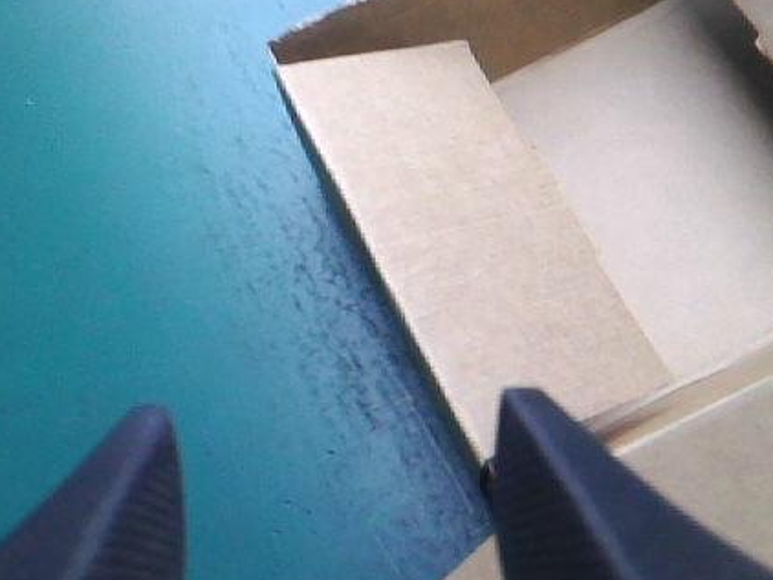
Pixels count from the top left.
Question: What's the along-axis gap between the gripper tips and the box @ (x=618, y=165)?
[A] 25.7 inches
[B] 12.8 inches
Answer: [B] 12.8 inches

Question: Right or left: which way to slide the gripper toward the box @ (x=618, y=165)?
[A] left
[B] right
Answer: [B] right

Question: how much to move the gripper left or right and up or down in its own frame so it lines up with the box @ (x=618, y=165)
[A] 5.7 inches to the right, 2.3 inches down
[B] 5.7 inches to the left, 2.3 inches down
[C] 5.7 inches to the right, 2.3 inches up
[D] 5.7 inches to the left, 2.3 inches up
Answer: [A] 5.7 inches to the right, 2.3 inches down

